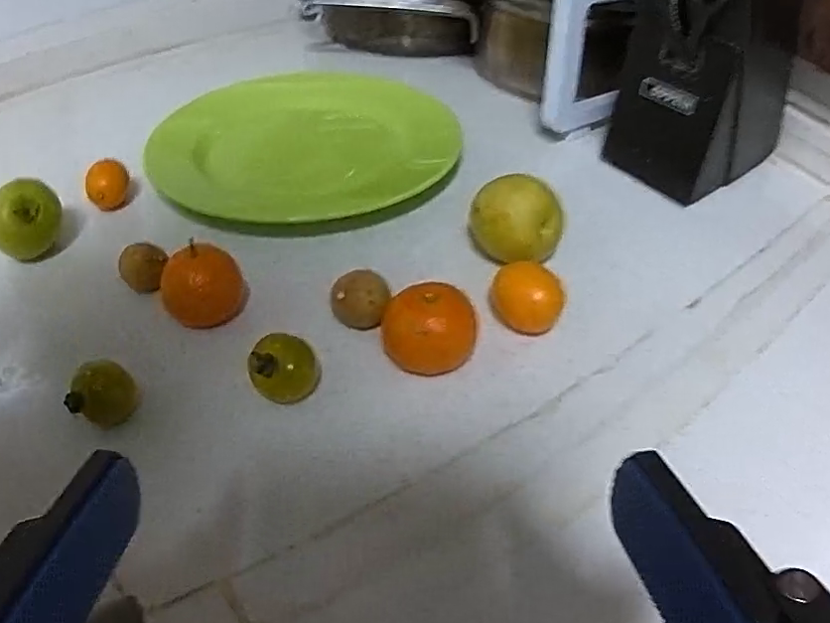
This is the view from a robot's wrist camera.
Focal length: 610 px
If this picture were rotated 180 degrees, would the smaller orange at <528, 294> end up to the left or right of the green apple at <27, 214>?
Left
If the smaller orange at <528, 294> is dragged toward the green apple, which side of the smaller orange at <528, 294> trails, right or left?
Right
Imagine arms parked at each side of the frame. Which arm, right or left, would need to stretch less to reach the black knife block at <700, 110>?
Right
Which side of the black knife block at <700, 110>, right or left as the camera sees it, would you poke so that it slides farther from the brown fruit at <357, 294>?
Left
